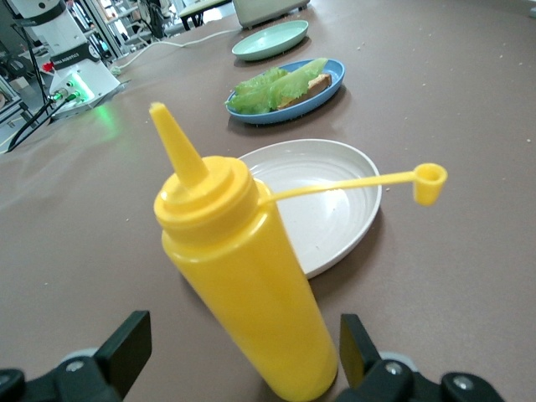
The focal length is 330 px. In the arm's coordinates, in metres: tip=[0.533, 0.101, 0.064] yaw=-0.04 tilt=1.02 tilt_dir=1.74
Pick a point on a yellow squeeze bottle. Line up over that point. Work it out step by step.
Yellow squeeze bottle: pixel (224, 238)
Going straight down, the gripper lands at: (248, 320)
Gap right in the picture ~ 0.020 m (as if seen from straight overhead; perspective puts the point's pixel left of the landing spot)
Gap up in the picture ~ -0.013 m (as if seen from straight overhead; perspective puts the point's pixel above the landing spot)
Picture right, in the arm's axes = (cos(yaw), sin(yaw)) = (cos(-0.04), sin(-0.04)) = (0.999, -0.040)
Picture up, in the arm's axes = (-sin(yaw), cos(yaw)) = (0.040, 0.999)
Move = gap right * picture right + gap up * picture up = 0.020 * (0.999, -0.040) + (-0.013) * (0.040, 0.999) = (0.019, -0.014) m
Goal = tip + move = (0.533, 0.101) + (0.019, -0.014) = (0.552, 0.087) m
Distance to move = sqrt(0.019**2 + (-0.014)**2) = 0.024 m
Lined up before the move (within 0.02 m)? 0.024 >= 0.02, so no
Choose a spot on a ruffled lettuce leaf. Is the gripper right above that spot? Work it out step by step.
Ruffled lettuce leaf: pixel (260, 96)
Going straight down, the gripper lands at: (248, 320)
Gap right in the picture ~ -0.013 m (as if seen from straight overhead; perspective puts the point's pixel right of the landing spot)
Gap up in the picture ~ 0.391 m
Picture right, in the arm's axes = (cos(yaw), sin(yaw)) = (cos(-0.04), sin(-0.04)) = (0.999, -0.040)
Picture up, in the arm's axes = (-sin(yaw), cos(yaw)) = (0.040, 0.999)
Move = gap right * picture right + gap up * picture up = -0.013 * (0.999, -0.040) + 0.391 * (0.040, 0.999) = (0.003, 0.391) m
Goal = tip + move = (0.533, 0.101) + (0.003, 0.391) = (0.536, 0.492) m
Distance to move = sqrt(0.003**2 + 0.391**2) = 0.391 m
Lined up (within 0.02 m)? 0.391 >= 0.02, so no
